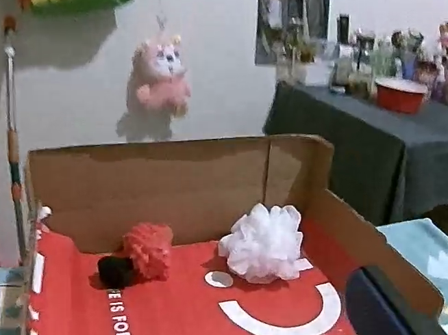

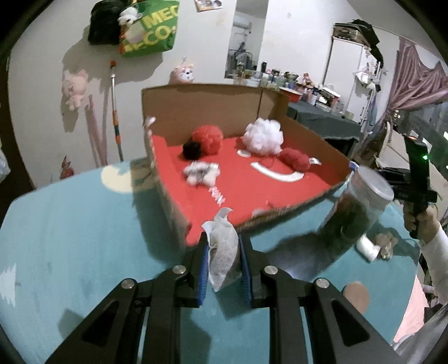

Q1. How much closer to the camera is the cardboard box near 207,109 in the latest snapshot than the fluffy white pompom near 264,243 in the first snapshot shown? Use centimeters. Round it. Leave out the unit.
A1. 9

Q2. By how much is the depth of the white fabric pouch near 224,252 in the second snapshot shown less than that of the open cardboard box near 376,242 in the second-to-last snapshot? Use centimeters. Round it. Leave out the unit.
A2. 30

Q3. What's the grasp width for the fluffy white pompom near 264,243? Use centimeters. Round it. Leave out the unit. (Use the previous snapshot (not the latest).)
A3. 10

